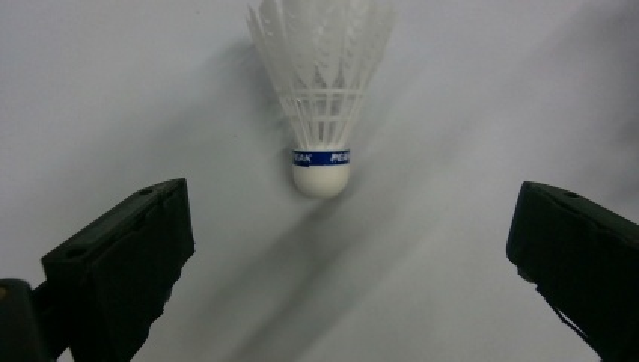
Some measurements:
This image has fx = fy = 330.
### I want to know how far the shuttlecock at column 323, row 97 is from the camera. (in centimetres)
13.0 cm.

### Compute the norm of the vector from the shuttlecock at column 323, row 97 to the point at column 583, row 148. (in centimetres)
15.2 cm.

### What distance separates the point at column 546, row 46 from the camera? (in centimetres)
18.1 cm.

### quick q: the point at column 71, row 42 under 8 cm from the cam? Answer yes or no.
No.

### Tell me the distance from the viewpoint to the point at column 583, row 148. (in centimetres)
17.8 cm.

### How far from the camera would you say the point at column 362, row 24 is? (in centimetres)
12.3 cm.

